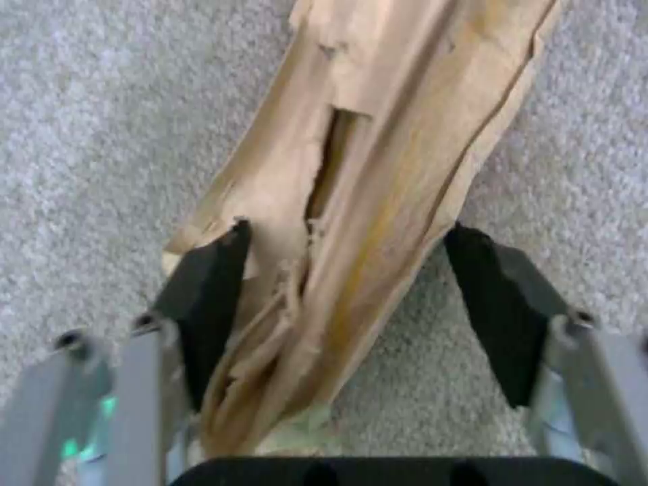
What is the true 3D distance from the surface at (158, 23) to the surface at (236, 93) in cm? No need to be exact.
Answer:
Approximately 4 cm.
What depth does the camera see the surface at (370, 433) at in cm? No need to be exact.
Answer:
Around 13 cm.
Can you estimate how far the surface at (478, 449) is from the surface at (370, 433) in cm? No need to be exact.
Answer:
roughly 4 cm
How far into the scene is the surface at (255, 50), counting from the camera in cm? No need to be exact.
Answer:
That's 13 cm.
The surface at (613, 277): more than 6.5 cm from the lens or not?
Answer:
Yes.
